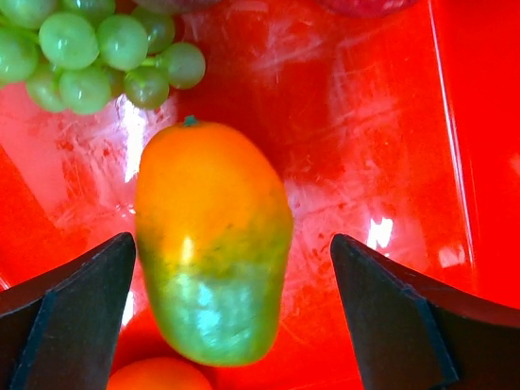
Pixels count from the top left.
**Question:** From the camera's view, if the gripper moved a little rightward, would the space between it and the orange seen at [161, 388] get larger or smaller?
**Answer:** Larger

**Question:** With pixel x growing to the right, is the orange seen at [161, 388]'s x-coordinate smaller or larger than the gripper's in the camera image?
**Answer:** Smaller

